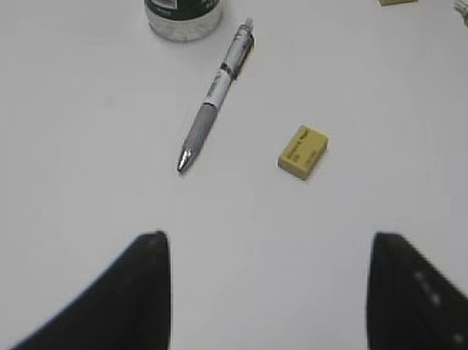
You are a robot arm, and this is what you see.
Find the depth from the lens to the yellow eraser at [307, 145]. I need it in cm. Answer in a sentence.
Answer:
The estimated depth of the yellow eraser at [307, 145] from the camera is 40.4 cm.
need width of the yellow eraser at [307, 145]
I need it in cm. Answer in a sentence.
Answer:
The real width of the yellow eraser at [307, 145] is roughly 2.2 cm.
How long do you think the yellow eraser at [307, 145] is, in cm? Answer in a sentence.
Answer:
The estimated length of the yellow eraser at [307, 145] is 3.4 cm.
